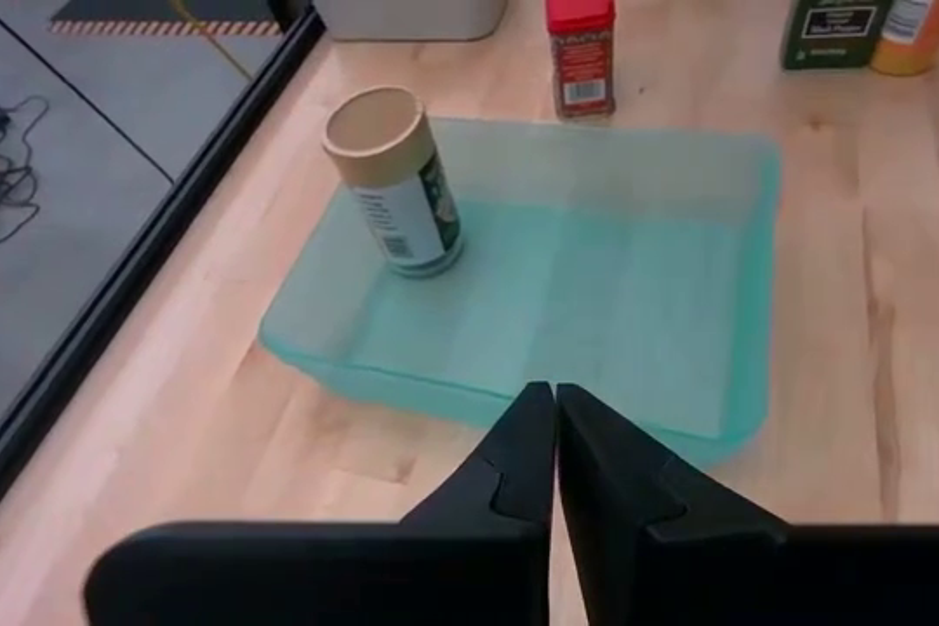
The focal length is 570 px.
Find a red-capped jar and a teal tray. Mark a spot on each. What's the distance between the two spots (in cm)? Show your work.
Red-capped jar: at (588, 28), depth: about 38.5 cm
Teal tray: at (604, 293), depth: about 35.6 cm
Offset in the image plane: about 18.3 cm
Depth offset = 38.5 - 35.6 = 2.9 cm
Straight-line distance = sqrt(offset in the image plane^2 + depth offset^2) = sqrt(18.3^2 + 2.9^2) = 18.5 cm
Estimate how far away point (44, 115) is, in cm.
216.5
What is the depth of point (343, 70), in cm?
53.6
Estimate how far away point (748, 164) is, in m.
0.327
